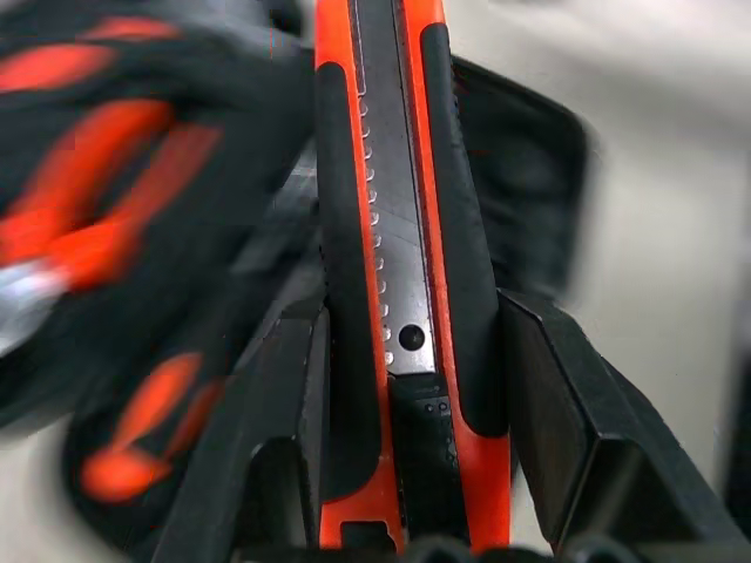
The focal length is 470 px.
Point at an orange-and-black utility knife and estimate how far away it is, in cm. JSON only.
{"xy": [418, 460], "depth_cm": 8.6}
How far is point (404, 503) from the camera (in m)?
0.086
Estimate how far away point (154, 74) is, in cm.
20.6
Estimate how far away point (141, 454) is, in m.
0.154
